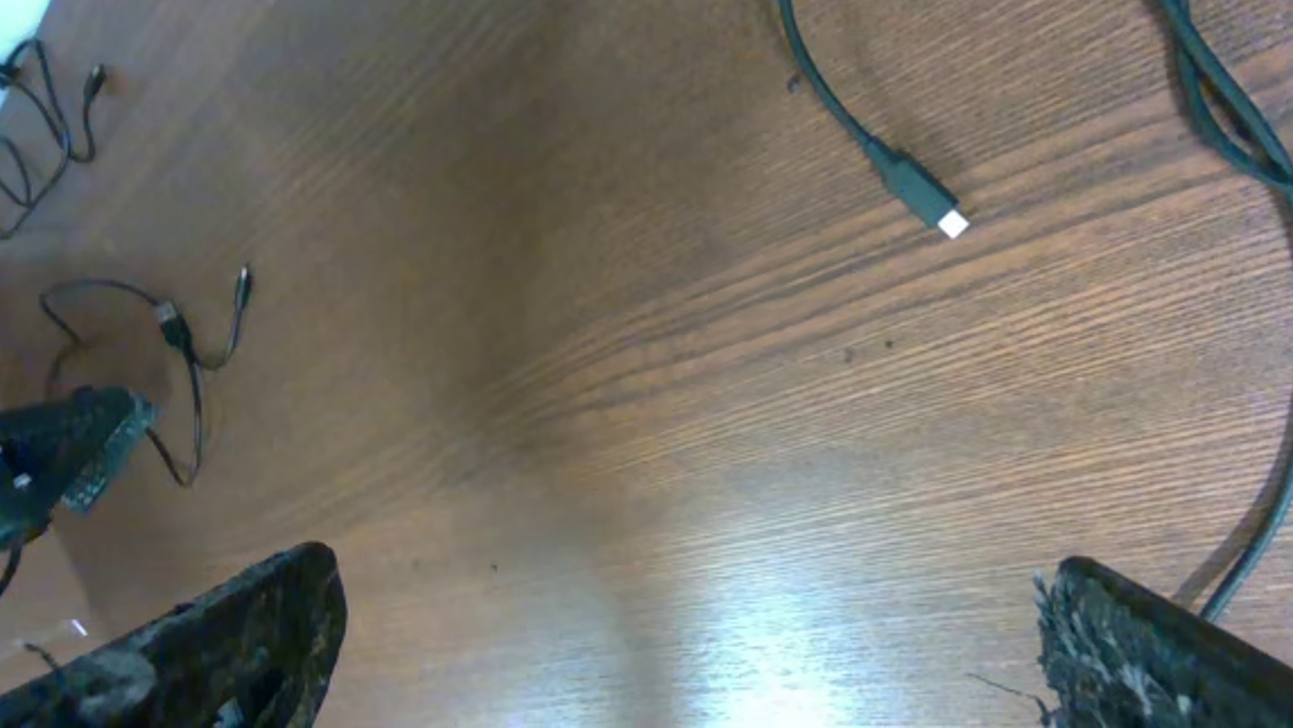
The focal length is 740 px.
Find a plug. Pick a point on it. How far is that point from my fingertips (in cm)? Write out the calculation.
Where the fingertips would meet: pixel (699, 589), depth ≈ 9.5 cm
Plug: pixel (916, 186), depth ≈ 23.4 cm
Forward = object depth - fingertip depth = 23.4 - 9.5 = 13.9 cm
Right of the fingertips ≈ 6.9 cm
Down from the fingertips ≈ -7.7 cm
Distance = √(forward² + right² + down²) = √(13.9² + 6.9² + (-7.7)²) = 17.3 cm
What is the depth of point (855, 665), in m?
0.292
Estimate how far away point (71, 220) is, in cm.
57.4
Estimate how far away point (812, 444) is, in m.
0.280
